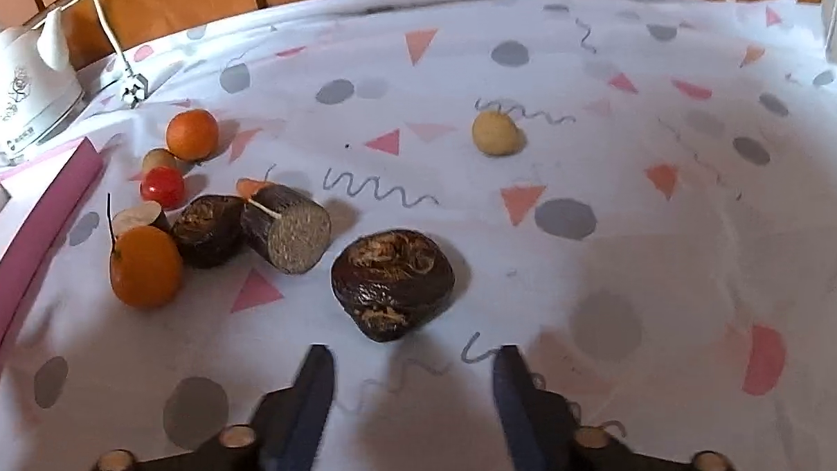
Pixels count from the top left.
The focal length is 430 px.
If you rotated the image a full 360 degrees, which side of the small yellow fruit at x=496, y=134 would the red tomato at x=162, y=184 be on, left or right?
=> left
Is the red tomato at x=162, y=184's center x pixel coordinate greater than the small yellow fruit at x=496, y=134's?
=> no
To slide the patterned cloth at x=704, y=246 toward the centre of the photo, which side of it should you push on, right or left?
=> right
